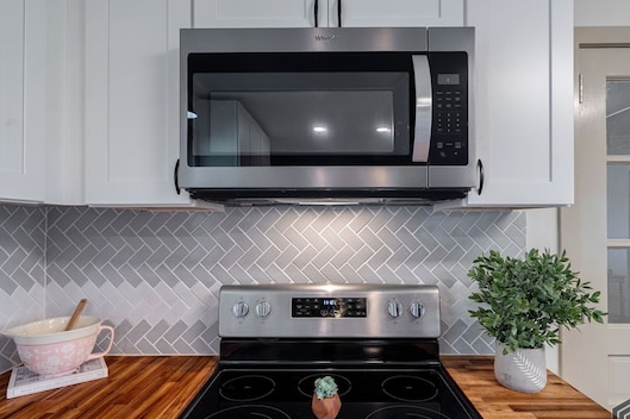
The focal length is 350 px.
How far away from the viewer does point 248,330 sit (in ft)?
3.95

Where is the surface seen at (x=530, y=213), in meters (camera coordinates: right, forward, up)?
(0.84, 1.33, -0.02)

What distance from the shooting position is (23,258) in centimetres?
125

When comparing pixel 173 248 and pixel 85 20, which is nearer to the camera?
pixel 85 20

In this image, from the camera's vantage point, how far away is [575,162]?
53.2 inches

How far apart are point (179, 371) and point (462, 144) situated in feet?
3.70

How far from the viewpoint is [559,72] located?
98 cm

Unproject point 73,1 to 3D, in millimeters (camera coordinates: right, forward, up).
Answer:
(-699, 1067, 602)

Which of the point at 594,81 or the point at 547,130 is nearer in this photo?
the point at 547,130

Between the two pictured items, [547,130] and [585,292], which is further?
[585,292]

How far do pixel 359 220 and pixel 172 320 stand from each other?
0.78 metres

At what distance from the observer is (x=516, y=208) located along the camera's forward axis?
4.02 ft

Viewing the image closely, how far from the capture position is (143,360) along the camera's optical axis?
127cm

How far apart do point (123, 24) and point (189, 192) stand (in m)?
0.52

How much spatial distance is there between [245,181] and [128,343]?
84 centimetres

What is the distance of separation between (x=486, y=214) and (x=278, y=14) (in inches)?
38.2

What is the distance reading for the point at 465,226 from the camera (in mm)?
1276

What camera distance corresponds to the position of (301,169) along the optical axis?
946mm

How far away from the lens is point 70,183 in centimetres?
106

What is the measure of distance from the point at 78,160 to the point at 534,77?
1.34 meters

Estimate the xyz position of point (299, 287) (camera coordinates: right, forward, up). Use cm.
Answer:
(-5, 122, -27)
